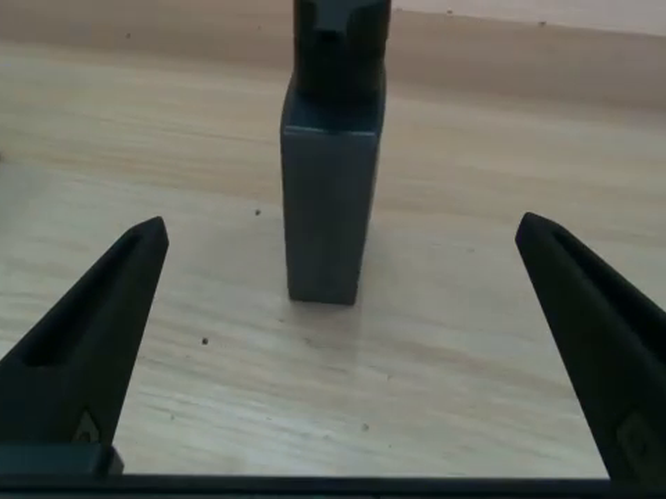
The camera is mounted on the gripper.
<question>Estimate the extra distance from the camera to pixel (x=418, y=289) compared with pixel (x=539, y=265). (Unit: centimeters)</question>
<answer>12.9</answer>
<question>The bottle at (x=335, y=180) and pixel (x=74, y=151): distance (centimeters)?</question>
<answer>22.1</answer>
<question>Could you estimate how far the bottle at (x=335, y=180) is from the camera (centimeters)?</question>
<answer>16.4</answer>
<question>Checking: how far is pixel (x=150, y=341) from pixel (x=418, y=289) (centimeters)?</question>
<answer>13.8</answer>
